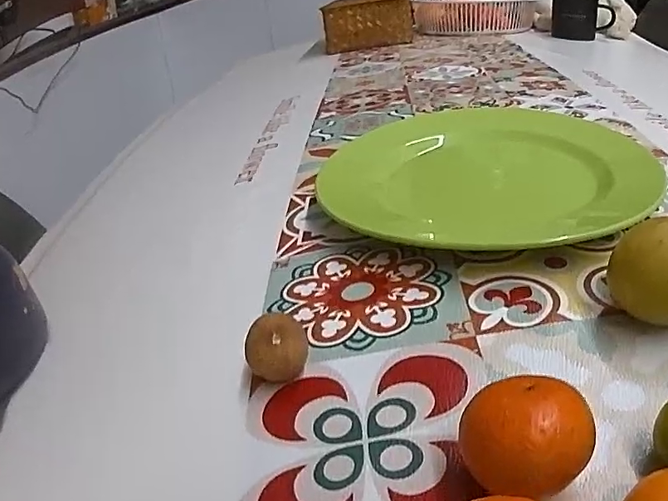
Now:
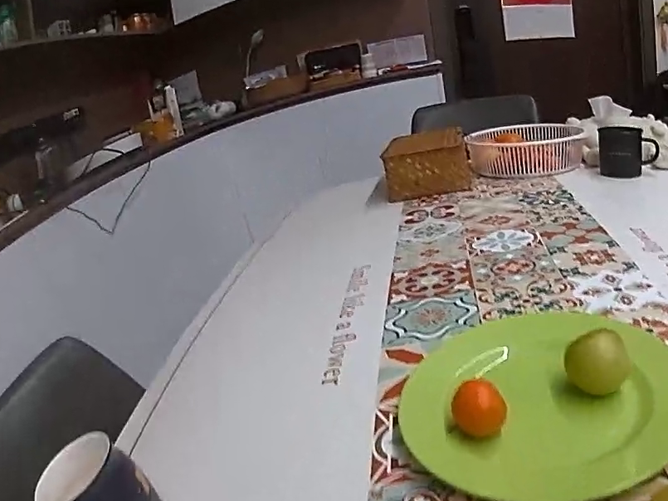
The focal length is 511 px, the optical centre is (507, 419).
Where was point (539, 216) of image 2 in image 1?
[485, 58]
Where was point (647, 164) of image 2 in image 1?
[601, 31]
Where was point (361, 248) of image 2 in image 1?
[291, 85]
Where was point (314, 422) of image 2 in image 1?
[220, 214]
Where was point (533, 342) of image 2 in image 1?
[475, 131]
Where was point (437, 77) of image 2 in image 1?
out of view
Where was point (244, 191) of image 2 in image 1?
[175, 74]
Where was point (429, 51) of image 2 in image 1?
out of view
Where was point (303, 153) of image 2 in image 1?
[239, 34]
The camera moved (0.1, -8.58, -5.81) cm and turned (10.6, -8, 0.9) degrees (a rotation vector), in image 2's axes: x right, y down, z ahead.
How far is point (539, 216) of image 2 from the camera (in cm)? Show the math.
In image 1: (485, 58)
Lens distortion: too large to triangulate
Depth ≈ 73.4 cm
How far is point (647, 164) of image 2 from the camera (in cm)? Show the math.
In image 1: (601, 31)
Lens distortion: too large to triangulate
Depth ≈ 92.0 cm
